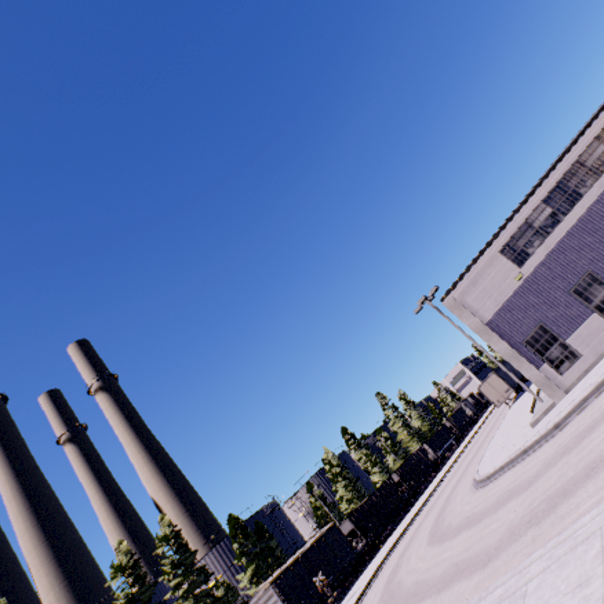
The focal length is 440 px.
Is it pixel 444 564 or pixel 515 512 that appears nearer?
pixel 515 512

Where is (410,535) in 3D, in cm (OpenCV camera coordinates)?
(855, 1779, 3459)

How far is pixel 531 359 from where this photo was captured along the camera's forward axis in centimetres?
2216

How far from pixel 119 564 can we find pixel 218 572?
2106cm

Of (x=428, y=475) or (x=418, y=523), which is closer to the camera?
(x=418, y=523)

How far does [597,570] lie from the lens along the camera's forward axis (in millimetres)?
6643

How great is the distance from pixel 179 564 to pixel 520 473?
38.0 metres

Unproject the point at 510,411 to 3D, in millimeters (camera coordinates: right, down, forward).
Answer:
(19664, 10099, 40101)

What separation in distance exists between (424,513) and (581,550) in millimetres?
34210

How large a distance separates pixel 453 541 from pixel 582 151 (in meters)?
19.6

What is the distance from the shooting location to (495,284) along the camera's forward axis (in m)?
23.0

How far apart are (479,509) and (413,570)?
5325mm

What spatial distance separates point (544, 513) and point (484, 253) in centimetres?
1477

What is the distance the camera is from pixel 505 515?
15098 millimetres

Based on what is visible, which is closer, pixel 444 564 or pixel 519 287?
pixel 444 564

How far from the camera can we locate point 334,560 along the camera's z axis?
4176 centimetres

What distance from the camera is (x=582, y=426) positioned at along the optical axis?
49.8 feet

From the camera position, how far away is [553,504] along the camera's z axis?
11649 mm

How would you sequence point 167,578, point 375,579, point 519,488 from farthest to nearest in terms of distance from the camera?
point 167,578, point 375,579, point 519,488

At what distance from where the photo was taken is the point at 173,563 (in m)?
44.6

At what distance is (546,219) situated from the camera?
21.7 metres

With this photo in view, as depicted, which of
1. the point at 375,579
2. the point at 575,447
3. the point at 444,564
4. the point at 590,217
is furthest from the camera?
the point at 375,579

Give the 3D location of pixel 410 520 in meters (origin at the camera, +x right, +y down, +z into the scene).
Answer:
(10.10, 19.65, 40.77)
